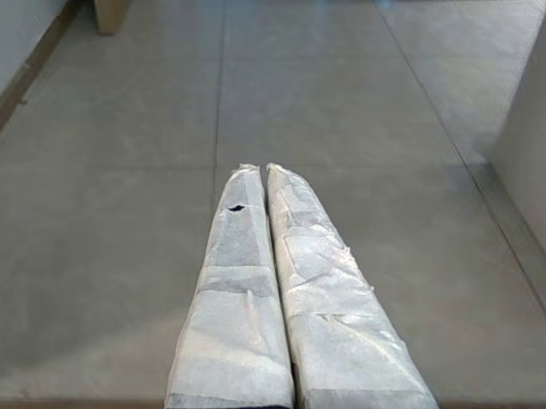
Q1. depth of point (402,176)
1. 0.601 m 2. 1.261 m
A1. 2.

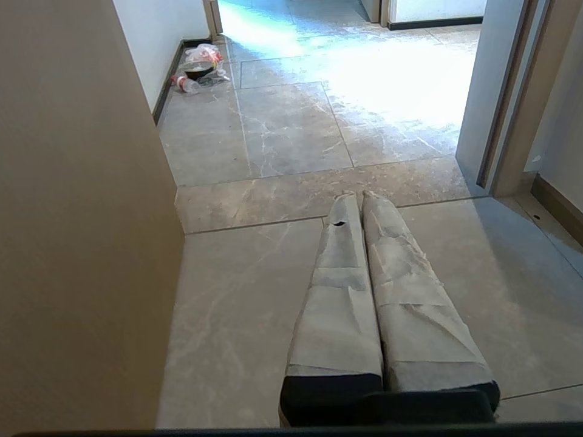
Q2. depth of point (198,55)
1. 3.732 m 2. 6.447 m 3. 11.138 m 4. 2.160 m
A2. 4.

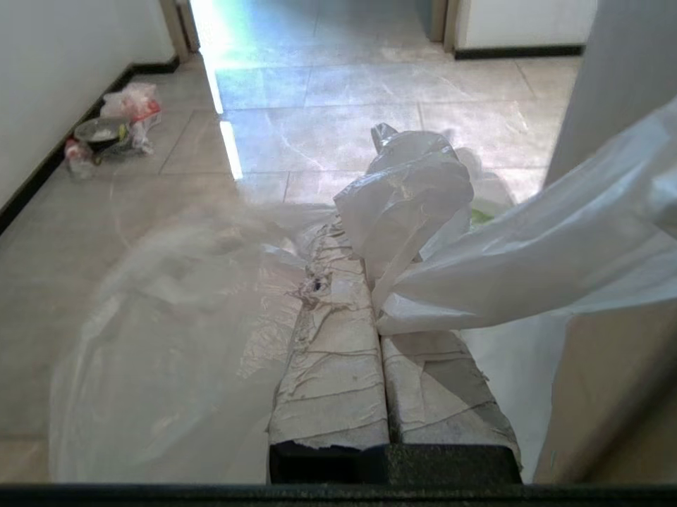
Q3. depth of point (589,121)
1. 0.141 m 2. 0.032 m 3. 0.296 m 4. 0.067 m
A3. 3.

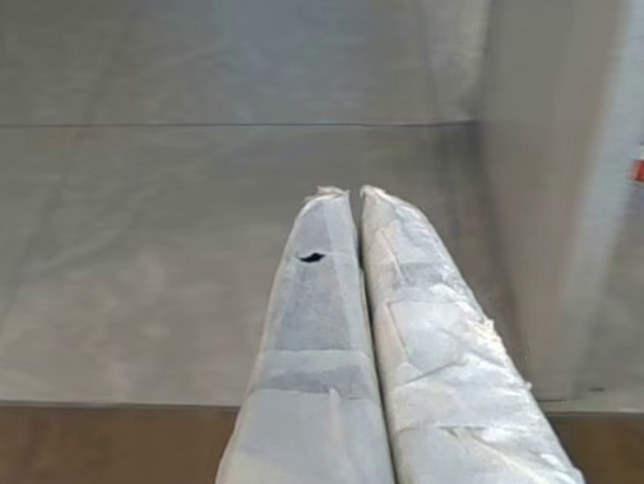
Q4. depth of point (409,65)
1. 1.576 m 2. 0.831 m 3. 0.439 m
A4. 1.

